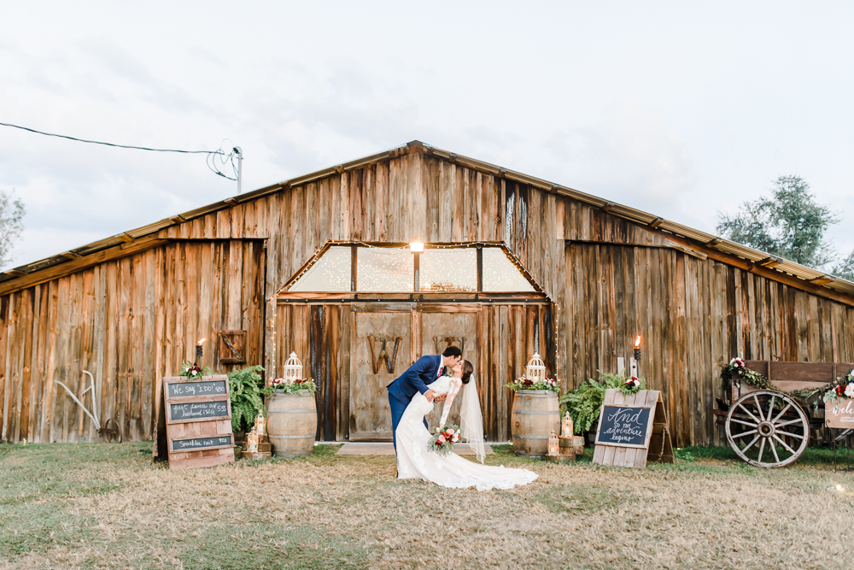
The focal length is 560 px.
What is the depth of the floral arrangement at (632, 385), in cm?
716.8
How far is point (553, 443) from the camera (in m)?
7.074
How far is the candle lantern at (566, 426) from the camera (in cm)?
742.2
